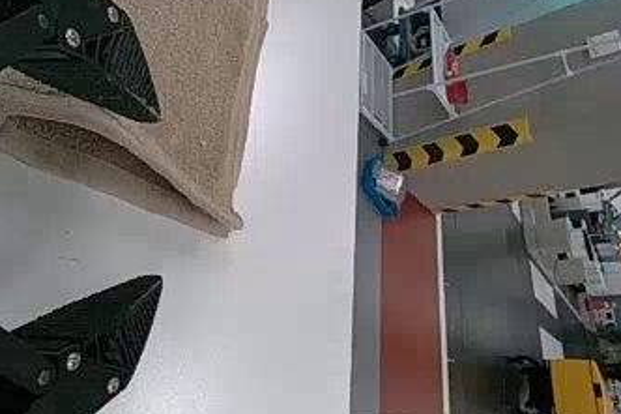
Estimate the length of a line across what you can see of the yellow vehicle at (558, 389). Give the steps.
Actual size ≈ 76.6 cm
Endpoints: (519, 389), (606, 389)
Apparent size = 606 − 519 = 87 px
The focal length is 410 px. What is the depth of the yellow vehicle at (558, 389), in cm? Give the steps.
Distance from the camera = focal length × actual size ÷ apparent size = 410 × 76.6 ÷ 87 = 361.0 cm
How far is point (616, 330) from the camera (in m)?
11.569
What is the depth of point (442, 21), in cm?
243.9
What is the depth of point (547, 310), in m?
6.436
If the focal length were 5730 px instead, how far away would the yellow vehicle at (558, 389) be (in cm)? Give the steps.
Distance from the camera = focal length × actual size ÷ apparent size = 5730 × 76.6 ÷ 87 = 5045.0 cm
